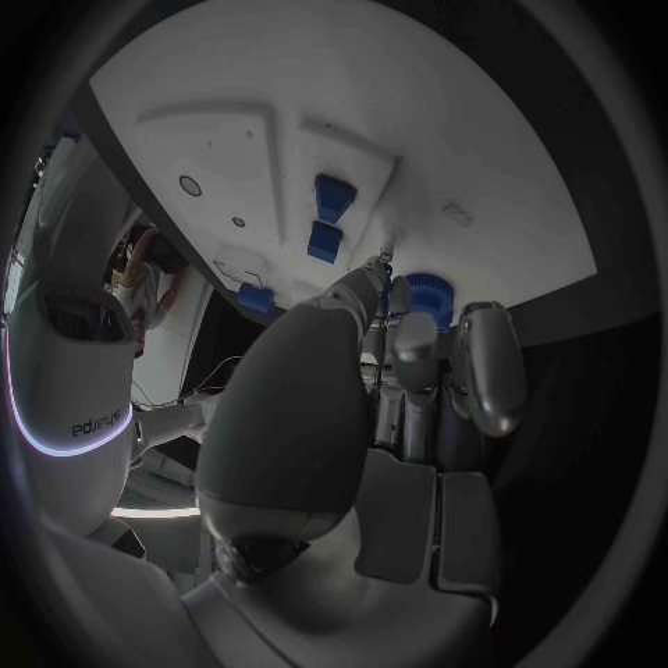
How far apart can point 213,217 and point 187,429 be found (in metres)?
0.611

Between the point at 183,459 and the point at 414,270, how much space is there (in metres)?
1.859

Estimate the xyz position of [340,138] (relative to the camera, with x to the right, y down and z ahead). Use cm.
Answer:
(0.1, -7.8, 7.5)

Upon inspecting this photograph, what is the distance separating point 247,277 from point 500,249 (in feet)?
0.897

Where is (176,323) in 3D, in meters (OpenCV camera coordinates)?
(-1.428, -0.081, 1.315)

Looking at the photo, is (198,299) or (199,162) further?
(198,299)

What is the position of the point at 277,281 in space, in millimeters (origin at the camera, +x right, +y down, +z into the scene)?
(-90, -63, 270)

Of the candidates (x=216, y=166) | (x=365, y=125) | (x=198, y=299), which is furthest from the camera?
(x=198, y=299)

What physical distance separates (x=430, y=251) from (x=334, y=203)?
83 millimetres

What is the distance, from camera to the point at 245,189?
112 mm

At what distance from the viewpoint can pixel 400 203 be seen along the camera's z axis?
10.5 cm

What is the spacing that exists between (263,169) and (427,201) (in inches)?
3.97

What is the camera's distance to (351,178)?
0.297 ft

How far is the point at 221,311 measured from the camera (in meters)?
1.486

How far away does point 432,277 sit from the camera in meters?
0.155

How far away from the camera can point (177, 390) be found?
132.4cm

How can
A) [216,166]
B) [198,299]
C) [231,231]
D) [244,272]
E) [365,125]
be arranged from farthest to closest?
[198,299] → [244,272] → [231,231] → [216,166] → [365,125]

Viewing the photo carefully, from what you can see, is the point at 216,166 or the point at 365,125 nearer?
the point at 365,125

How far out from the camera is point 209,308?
4.750 ft

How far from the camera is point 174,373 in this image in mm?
1321

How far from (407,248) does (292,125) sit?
10.6 cm

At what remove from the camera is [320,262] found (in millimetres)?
183

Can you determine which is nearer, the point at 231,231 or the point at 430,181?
the point at 430,181
